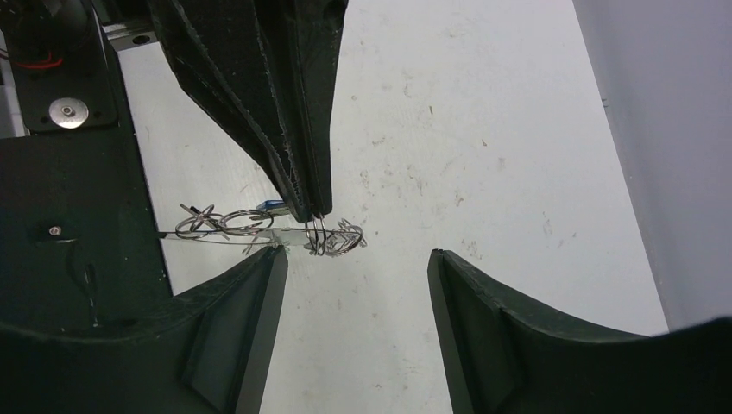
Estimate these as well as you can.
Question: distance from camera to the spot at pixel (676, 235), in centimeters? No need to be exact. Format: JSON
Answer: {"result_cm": 63}

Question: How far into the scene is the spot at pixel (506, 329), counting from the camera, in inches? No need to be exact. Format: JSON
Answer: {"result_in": 3}

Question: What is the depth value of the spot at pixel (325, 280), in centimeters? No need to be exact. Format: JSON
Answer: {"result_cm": 41}

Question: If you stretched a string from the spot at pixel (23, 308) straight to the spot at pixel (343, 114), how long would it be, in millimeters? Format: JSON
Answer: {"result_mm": 353}

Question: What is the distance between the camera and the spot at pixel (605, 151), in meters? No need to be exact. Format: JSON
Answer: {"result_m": 0.63}

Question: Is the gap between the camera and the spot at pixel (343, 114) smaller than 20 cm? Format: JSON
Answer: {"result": false}

